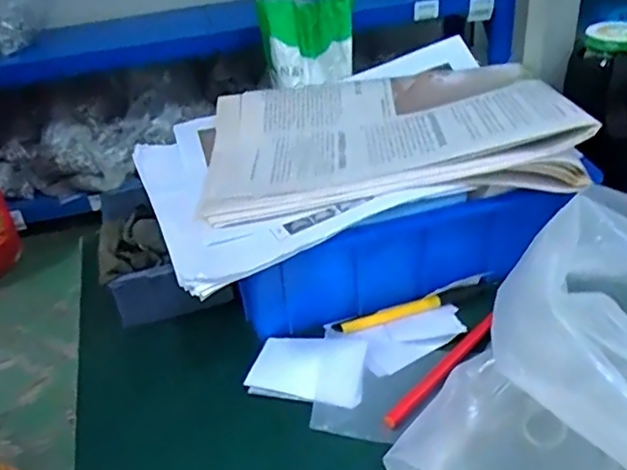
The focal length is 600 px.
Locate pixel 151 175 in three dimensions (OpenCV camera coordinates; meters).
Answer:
(-0.132, -0.049, 0.490)

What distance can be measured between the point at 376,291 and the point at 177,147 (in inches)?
8.61

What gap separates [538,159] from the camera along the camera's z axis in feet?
1.35

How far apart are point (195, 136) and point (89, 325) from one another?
0.19 m

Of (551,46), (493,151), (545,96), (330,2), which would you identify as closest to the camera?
(493,151)

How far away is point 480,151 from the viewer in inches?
16.09

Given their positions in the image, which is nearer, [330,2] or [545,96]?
[545,96]

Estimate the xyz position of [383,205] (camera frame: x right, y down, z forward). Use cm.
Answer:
(4.7, -2.0, 40.5)

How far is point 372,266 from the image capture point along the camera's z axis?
44.0 cm

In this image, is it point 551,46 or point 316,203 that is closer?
point 316,203

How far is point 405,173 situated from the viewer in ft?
1.38

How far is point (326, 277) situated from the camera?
0.43 meters

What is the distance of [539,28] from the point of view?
1.676 ft

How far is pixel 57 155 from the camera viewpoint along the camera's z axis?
2.42 m

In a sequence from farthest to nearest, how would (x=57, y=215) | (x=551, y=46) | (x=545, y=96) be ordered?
(x=57, y=215)
(x=551, y=46)
(x=545, y=96)

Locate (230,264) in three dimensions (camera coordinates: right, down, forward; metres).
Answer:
(-0.054, 0.019, 0.388)

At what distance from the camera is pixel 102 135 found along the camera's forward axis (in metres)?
2.31

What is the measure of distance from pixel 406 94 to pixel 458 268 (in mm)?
174

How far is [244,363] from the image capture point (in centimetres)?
43.7

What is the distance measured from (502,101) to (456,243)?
120 mm

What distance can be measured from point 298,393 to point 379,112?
250mm

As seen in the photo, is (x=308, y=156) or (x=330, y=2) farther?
(x=330, y=2)

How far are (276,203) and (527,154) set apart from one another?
0.18 meters
